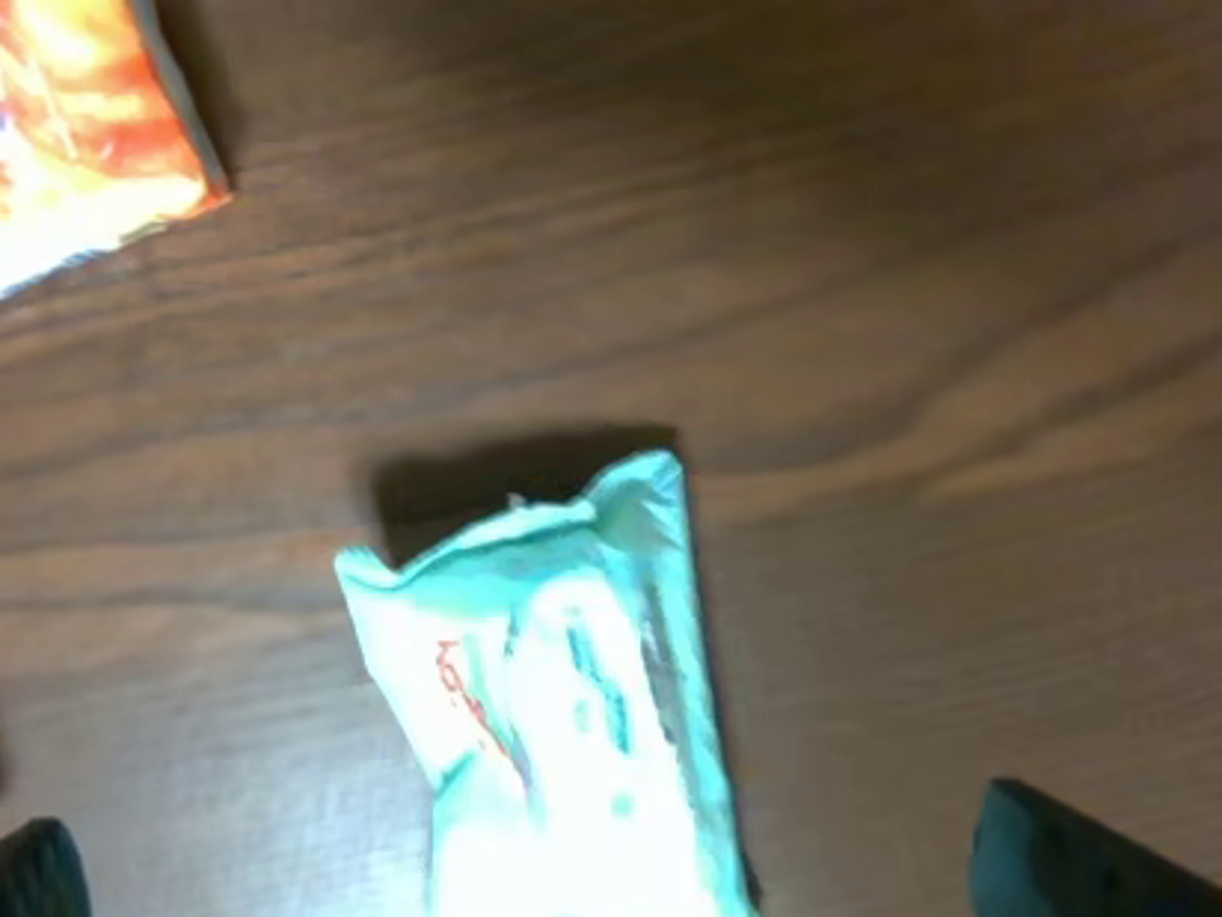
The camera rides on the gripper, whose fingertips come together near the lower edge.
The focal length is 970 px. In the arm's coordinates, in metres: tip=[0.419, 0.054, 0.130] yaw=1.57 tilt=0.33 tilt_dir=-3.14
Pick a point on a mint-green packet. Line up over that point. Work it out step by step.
Mint-green packet: at (532, 627)
Going straight down, the gripper lands at: (504, 650)
Gap right in the image ≈ 0.006 m
Gap up in the image ≈ 0.005 m
Image right, in the arm's axes = (cos(yaw), sin(yaw)) = (cos(1.57), sin(1.57)) = (0.001, 1.000)
Image up, in the arm's axes = (-sin(yaw), cos(yaw)) = (-1.000, 0.001)
Move = gap right * image right + gap up * image up = 0.006 * (0.001, 1.000) + 0.005 * (-1.000, 0.001) = (-0.005, 0.006) m
Target = tip + move = (0.419, 0.054) + (-0.005, 0.006) = (0.414, 0.060) m
Distance to move = sqrt((-0.005)^2 + 0.006^2) = 0.008 m
Lined up to begin with (within 0.02 m)? 0.008 < 0.02, so yes
